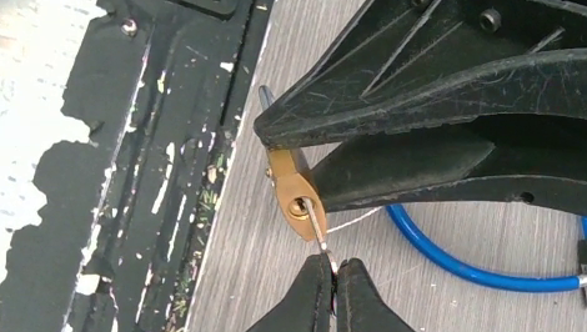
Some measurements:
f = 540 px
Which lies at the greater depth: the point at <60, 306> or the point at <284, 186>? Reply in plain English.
It would be the point at <60, 306>.

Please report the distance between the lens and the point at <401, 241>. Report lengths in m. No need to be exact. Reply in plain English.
It's 0.41 meters away.

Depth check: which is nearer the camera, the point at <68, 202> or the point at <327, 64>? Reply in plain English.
The point at <327, 64>.

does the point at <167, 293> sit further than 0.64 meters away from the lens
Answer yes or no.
no

